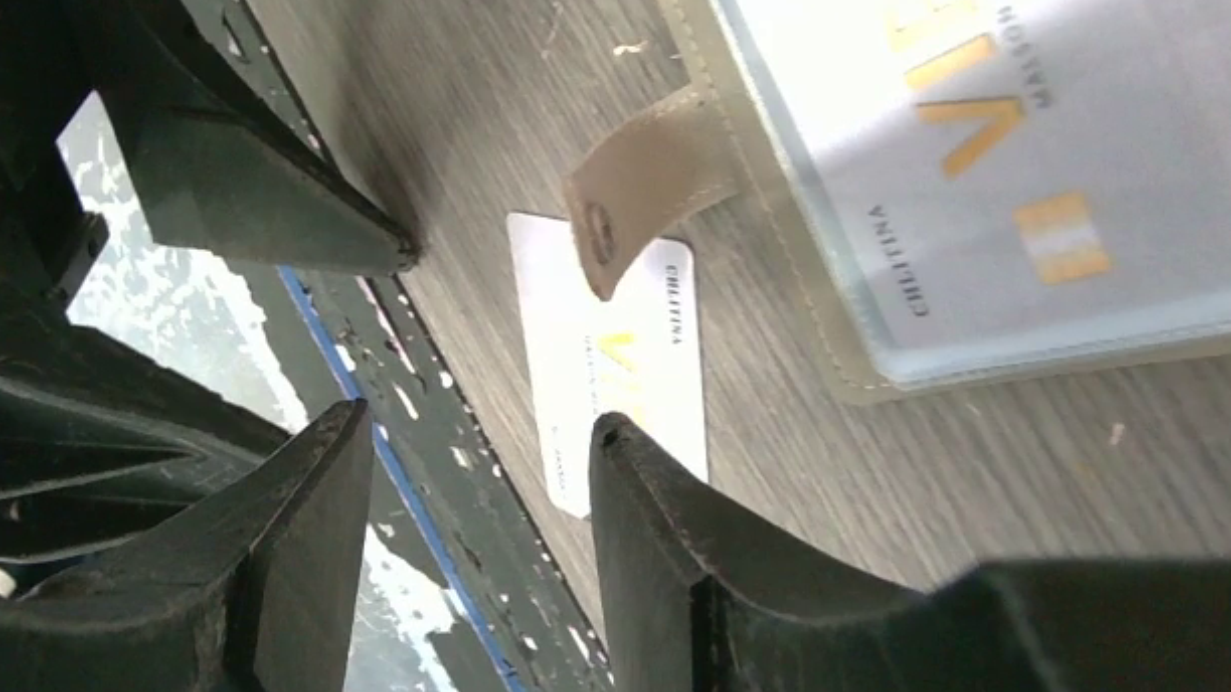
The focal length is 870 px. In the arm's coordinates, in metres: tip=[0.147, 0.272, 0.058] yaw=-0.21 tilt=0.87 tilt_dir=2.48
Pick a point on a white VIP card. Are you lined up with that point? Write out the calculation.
White VIP card: at (614, 351)
Going straight down, the gripper lands at: (666, 317)
Gap right in the picture ≈ -0.013 m
Gap up in the picture ≈ -0.015 m
Picture right, in the arm's axes = (cos(yaw), sin(yaw)) = (cos(-0.21), sin(-0.21)) = (0.978, -0.208)
Picture up, in the arm's axes = (-sin(yaw), cos(yaw)) = (0.208, 0.978)
Move = gap right × picture right + gap up × picture up = -0.013 × (0.978, -0.208) + (-0.015) × (0.208, 0.978) = (-0.016, -0.012) m
New position = tip + move = (0.147, 0.272) + (-0.016, -0.012) = (0.131, 0.260) m
Length of the move = √((-0.016)² + (-0.012)²) = 0.02000 m
Lined up (within 0.02 m)? 0.02000 ≥ 0.02, so no
